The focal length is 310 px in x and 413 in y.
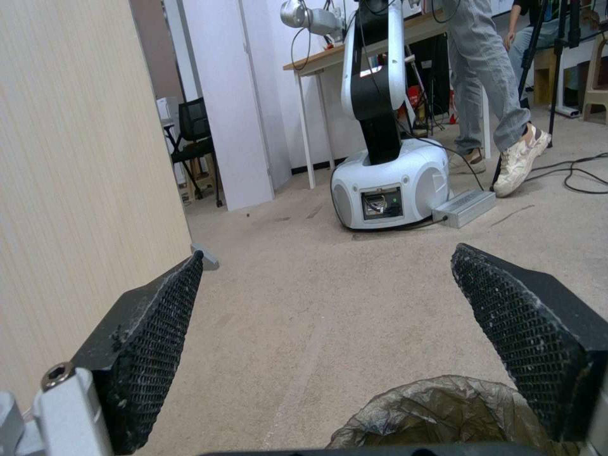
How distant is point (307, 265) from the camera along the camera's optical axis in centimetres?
125.8

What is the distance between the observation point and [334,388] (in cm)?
70.5

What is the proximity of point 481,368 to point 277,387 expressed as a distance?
0.456m

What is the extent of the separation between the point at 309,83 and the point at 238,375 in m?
1.971

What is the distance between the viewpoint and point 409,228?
4.299 ft

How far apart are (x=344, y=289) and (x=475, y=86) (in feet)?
3.973

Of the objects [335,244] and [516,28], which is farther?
[516,28]

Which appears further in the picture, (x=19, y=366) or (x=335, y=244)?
(x=335, y=244)

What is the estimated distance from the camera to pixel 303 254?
1.362 m

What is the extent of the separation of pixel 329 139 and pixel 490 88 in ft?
4.110

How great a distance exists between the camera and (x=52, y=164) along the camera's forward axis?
0.902 metres

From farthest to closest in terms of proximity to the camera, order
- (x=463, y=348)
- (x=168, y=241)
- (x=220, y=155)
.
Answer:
(x=220, y=155) → (x=168, y=241) → (x=463, y=348)

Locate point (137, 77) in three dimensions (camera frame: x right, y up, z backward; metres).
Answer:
(-0.660, 0.460, -1.222)

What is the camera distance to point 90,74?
1.041 m

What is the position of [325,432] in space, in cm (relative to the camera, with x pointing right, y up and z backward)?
(4.5, -30.4, -61.7)

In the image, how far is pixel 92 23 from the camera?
3.480ft

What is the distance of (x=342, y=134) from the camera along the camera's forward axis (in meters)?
2.440

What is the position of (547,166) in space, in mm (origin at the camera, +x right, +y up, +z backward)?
(1181, 233, -1473)

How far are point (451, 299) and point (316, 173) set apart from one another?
175.6cm

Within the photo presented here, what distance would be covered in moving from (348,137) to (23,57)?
1963mm

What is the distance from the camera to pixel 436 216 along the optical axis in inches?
51.19

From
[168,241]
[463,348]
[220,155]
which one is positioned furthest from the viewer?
[220,155]
